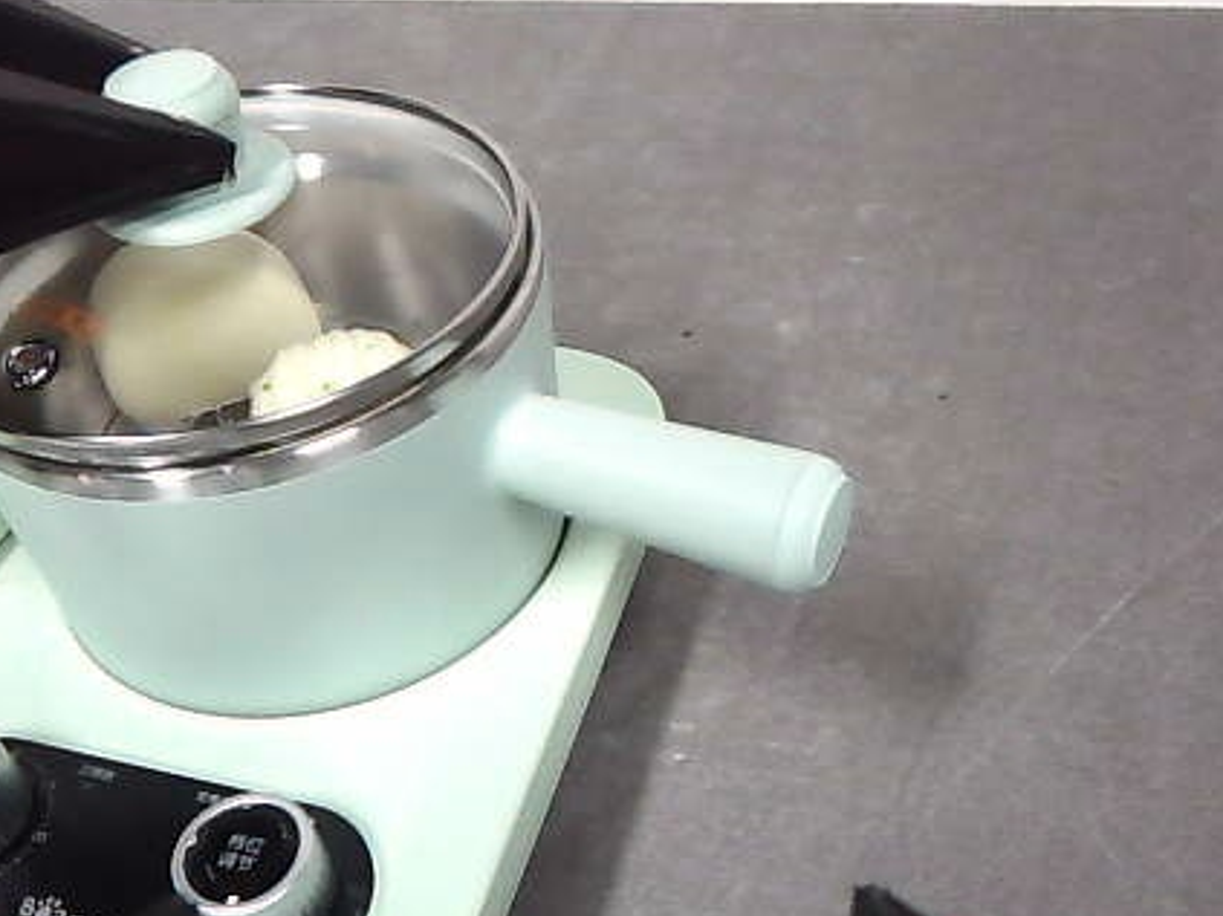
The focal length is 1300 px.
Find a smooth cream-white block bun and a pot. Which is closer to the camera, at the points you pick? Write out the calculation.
Smooth cream-white block bun: at (195, 322), depth ≈ 35.8 cm
Pot: at (305, 556), depth ≈ 29.9 cm
Depths: 29.9 < 35.8
Answer: pot
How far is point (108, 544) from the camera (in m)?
0.299
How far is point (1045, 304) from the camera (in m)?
0.498
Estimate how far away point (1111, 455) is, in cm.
44.0
